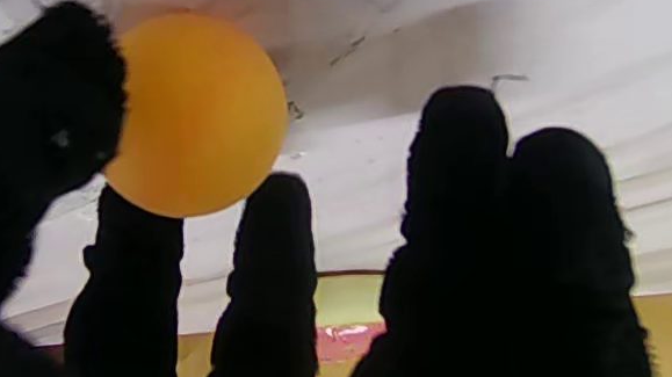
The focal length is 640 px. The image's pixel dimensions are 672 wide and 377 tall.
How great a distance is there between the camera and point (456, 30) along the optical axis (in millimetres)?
143

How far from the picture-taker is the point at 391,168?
0.21 m

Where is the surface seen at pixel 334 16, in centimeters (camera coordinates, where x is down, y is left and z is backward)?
(-3.6, 0.1, -13.2)

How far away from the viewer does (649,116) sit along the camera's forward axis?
0.644ft

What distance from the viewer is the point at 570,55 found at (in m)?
0.16

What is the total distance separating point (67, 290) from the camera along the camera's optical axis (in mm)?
324

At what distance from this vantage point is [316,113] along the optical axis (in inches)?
6.71

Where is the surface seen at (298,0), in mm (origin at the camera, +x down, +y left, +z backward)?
(-38, 8, -126)

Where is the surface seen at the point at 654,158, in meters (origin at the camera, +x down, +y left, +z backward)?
(-0.011, -0.099, -0.226)

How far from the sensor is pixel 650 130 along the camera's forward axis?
20.5 cm

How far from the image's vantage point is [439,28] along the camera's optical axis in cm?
14.1

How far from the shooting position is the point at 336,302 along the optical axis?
0.32 m
